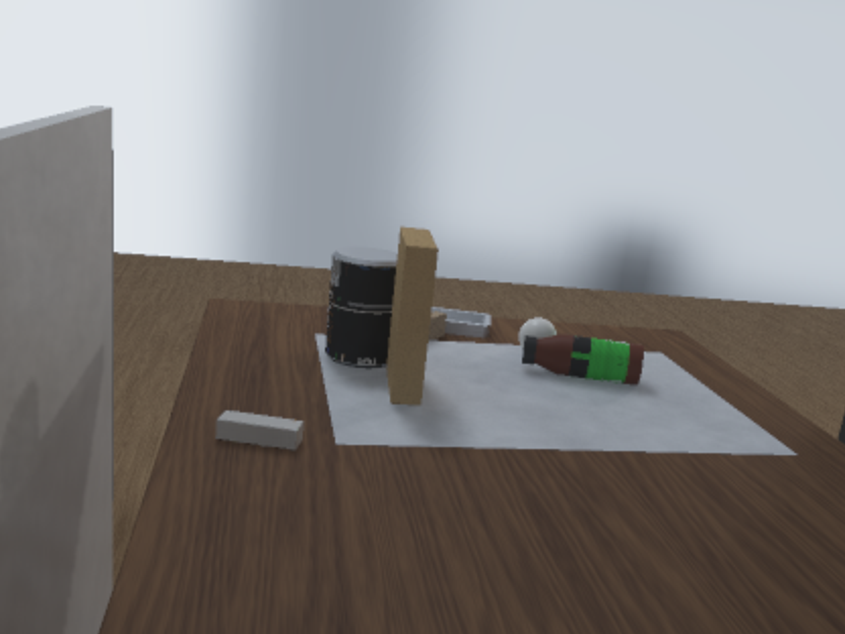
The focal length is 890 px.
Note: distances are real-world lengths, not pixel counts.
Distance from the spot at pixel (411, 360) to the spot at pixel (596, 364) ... 22.5 cm
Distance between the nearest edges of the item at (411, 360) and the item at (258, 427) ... 12.0 cm
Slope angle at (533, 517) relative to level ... 0 degrees
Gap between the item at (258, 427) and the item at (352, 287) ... 19.2 cm
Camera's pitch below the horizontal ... 15 degrees
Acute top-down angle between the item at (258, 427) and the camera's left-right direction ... 8 degrees
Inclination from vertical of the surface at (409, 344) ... 0 degrees
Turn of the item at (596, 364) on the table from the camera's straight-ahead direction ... 84 degrees
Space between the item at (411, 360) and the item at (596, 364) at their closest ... 11.8 cm
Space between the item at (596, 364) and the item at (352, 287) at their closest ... 13.1 cm
